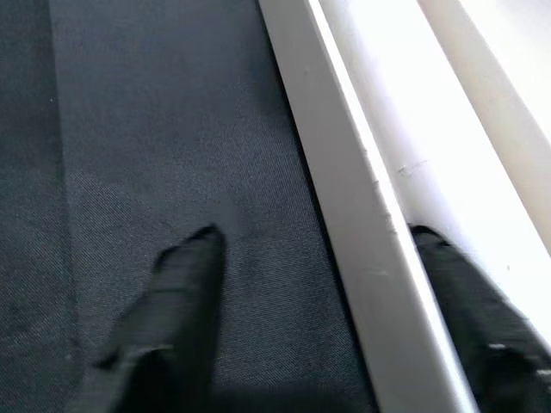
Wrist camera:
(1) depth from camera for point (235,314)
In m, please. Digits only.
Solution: 0.115
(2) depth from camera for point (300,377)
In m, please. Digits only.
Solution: 0.110
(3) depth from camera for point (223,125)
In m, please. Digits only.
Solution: 0.143
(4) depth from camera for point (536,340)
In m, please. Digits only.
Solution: 0.061
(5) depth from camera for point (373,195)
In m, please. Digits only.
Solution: 0.073
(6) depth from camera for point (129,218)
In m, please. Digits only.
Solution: 0.125
